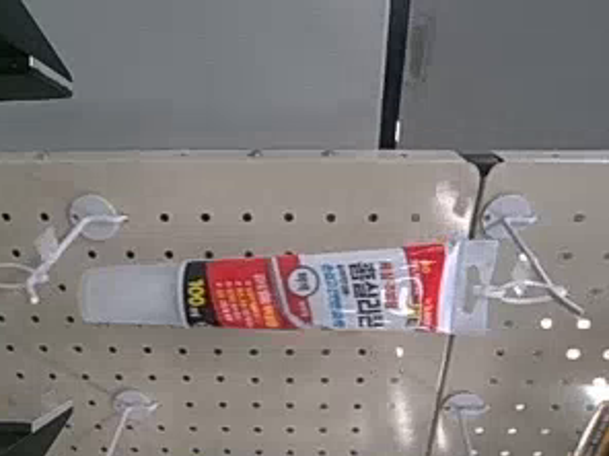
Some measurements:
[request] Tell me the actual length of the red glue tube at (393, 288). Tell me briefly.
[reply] 201 millimetres, roughly.
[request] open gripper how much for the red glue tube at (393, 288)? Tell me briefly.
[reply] I'd estimate 38 millimetres.
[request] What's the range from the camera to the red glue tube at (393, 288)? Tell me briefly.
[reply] Around 219 millimetres.
